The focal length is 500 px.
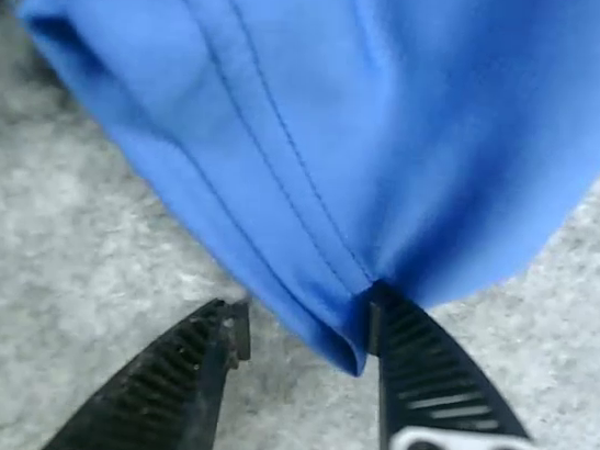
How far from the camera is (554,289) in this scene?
124mm

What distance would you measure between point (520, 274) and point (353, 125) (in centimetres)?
5.6

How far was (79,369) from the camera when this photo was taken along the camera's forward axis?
0.119 meters

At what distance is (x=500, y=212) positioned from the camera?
0.333 feet

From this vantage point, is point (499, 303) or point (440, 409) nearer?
point (440, 409)

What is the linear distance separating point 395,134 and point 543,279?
54mm

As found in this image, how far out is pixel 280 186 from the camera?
0.337ft

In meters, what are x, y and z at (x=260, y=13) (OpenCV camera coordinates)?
(-0.007, -0.037, 0.087)

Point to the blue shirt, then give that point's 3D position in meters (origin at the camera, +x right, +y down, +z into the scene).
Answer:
(374, 108), at (0.014, -0.023, 0.098)

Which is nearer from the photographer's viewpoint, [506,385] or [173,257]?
[173,257]

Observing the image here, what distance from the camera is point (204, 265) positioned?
109mm

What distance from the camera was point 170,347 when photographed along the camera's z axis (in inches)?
3.95

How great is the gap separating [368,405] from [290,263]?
5.3 cm

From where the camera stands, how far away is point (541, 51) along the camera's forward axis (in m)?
0.087

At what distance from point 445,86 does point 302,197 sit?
0.115ft

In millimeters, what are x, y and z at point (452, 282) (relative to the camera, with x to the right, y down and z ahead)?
(33, 12, 110)

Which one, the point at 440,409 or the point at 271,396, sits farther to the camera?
the point at 271,396

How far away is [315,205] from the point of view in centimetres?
10.6
